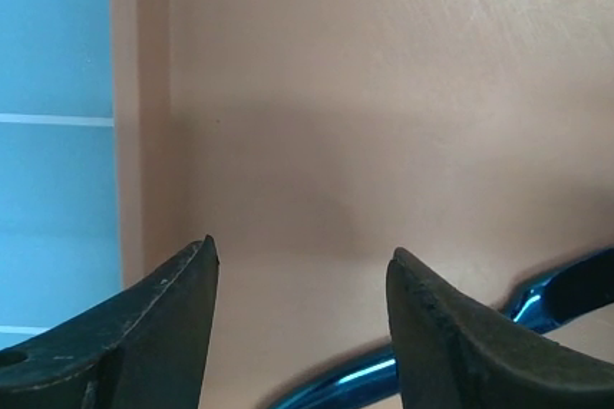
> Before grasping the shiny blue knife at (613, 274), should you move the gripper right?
yes
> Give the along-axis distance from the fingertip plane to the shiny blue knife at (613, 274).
13mm
